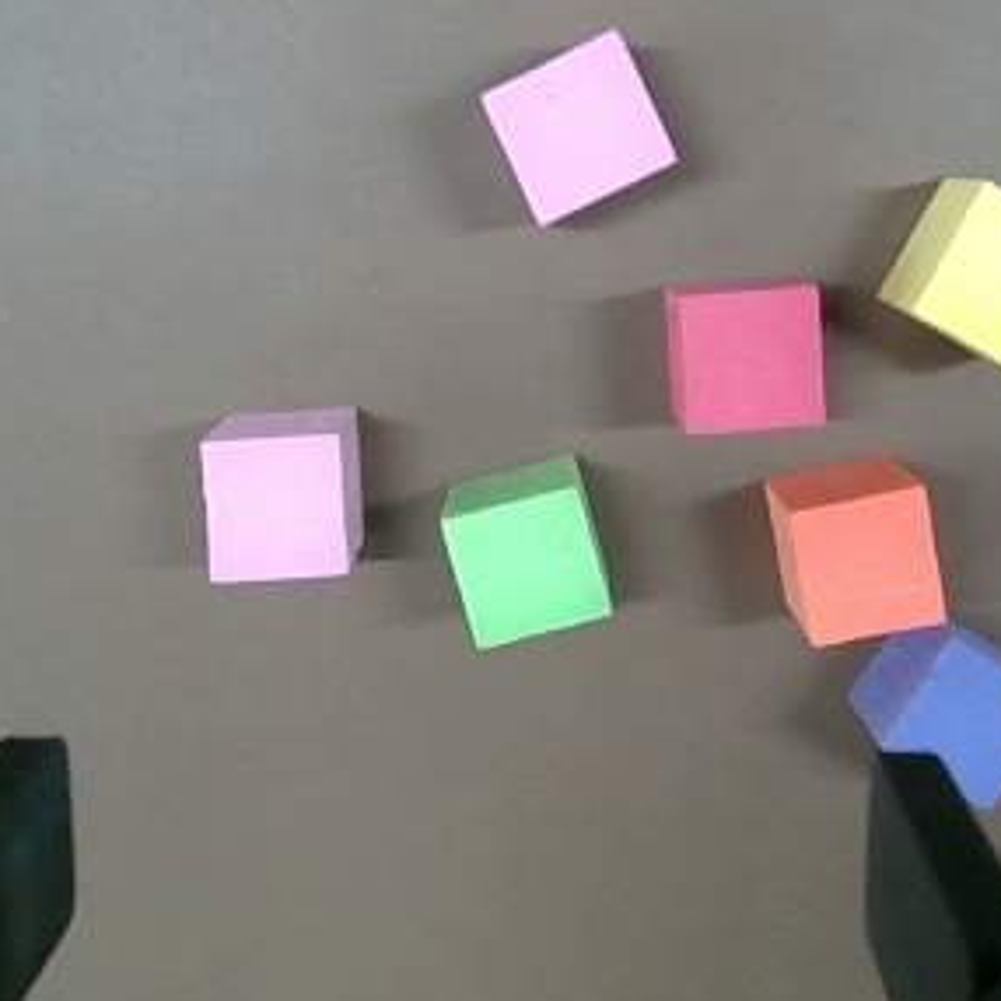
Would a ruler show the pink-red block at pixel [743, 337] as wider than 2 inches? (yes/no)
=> Yes
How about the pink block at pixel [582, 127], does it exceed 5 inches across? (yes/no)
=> No
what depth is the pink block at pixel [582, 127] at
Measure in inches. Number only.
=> 22
